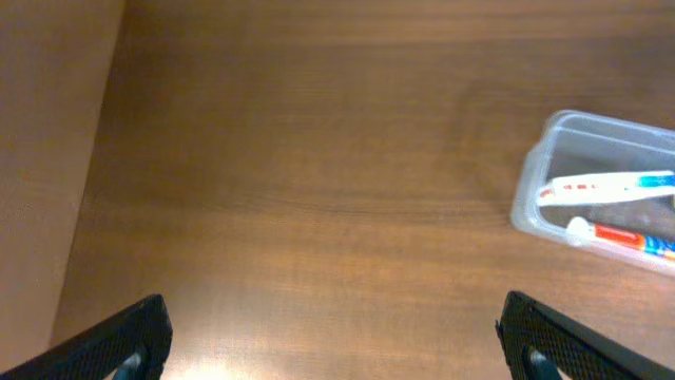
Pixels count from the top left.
tool tip to the container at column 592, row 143, distance please
Use millimeters. No need to be exact. Use a full sentence.
=> The distance from the fingertips to the container is 439 mm.
